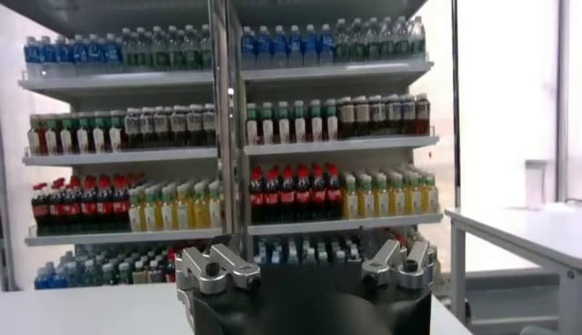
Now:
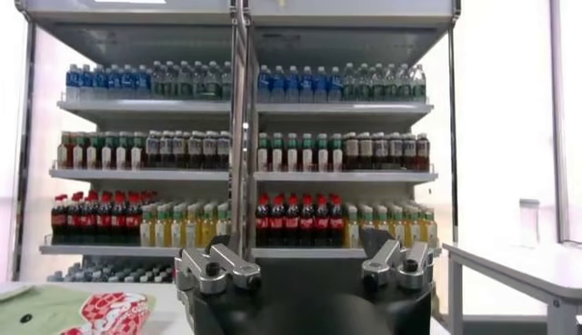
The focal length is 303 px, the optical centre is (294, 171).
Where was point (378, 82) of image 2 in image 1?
[373, 39]
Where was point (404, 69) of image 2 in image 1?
[401, 23]
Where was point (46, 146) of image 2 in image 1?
[18, 131]
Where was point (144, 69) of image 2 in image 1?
[112, 38]
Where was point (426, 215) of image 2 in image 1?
[427, 180]
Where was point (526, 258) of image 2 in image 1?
[534, 224]
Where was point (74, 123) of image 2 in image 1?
[47, 104]
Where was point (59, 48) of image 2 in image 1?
[12, 19]
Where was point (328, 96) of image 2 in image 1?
[319, 58]
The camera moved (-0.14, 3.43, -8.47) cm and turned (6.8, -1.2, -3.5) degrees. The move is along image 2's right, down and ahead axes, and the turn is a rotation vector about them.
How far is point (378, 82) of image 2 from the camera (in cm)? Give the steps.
Same point in image 1: (373, 39)
Lens distortion: small
With the camera's turn undone = (373, 39) rotated by (-6.8, 1.2, 3.5) degrees = (383, 84)
Shift in x = 383 - 378 = 5 px, too small to triangulate
Depth by eye ≈ 149.9 cm
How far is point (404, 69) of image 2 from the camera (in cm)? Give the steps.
Same point in image 1: (401, 23)
Lens distortion: small
With the camera's turn undone = (401, 23) rotated by (-6.8, 1.2, 3.5) degrees = (410, 71)
Shift in x = 410 - 404 = 6 px, too small to triangulate
Depth by eye ≈ 152.0 cm
